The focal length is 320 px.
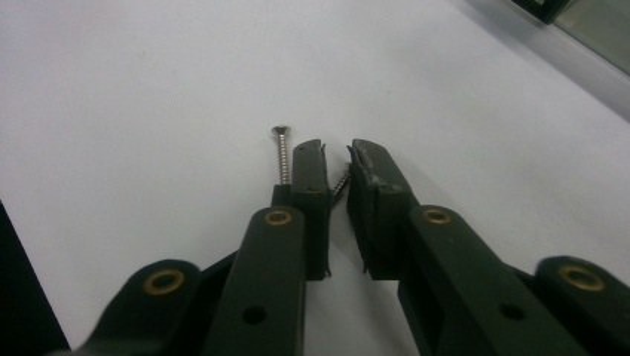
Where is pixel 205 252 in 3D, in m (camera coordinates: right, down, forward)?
(-0.036, 0.025, 0.107)

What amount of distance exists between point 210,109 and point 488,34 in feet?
0.371

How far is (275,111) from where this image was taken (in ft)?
0.402

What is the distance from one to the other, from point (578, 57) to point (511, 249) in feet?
0.264

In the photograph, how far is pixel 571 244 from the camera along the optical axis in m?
0.099

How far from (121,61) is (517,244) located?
0.166 metres

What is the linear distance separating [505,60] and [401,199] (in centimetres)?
8.5

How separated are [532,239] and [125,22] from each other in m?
0.183

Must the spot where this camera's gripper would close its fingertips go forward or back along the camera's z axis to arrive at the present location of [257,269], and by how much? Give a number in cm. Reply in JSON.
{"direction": "back", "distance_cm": 5.5}

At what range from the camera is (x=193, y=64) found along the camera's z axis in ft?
0.437

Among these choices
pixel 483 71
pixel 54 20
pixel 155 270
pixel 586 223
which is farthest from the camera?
pixel 54 20

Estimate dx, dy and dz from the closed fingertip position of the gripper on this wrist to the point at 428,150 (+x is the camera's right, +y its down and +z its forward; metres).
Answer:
(0.031, -0.016, 0.001)

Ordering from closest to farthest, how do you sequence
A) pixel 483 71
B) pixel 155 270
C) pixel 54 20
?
pixel 155 270
pixel 483 71
pixel 54 20

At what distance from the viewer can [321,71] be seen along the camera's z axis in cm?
12.7

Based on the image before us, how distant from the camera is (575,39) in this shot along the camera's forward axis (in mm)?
122

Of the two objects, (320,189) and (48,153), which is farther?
(48,153)

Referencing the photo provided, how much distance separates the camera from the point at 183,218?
0.367ft

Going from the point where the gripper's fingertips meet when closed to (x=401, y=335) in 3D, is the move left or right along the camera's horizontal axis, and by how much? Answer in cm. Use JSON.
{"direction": "right", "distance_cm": 1.7}

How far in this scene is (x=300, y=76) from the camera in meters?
0.127

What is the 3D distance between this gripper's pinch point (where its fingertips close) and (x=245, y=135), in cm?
4.2

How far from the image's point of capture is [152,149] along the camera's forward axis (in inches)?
4.79

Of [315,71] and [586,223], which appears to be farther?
[315,71]

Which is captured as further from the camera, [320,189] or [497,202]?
[497,202]

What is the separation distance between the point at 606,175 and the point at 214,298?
12.5cm

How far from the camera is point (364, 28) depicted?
132mm

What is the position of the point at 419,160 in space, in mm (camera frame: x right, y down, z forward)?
(36, -6, 112)

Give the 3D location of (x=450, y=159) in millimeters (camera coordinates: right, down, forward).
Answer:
(47, -6, 111)
